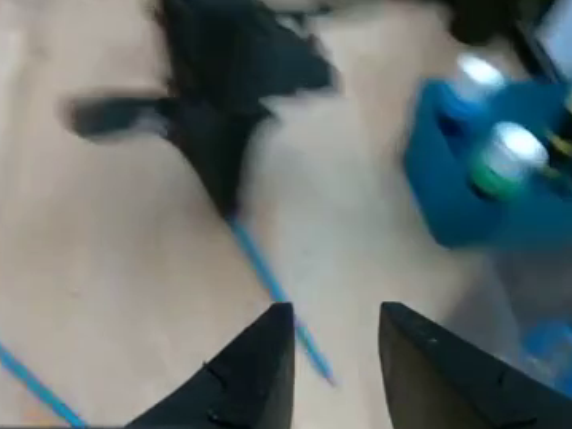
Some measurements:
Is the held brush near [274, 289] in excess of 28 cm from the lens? yes
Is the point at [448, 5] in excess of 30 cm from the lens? yes
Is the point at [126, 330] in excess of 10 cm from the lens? yes
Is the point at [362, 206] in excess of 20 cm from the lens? yes
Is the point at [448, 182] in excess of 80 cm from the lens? no
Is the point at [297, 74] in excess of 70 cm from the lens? no
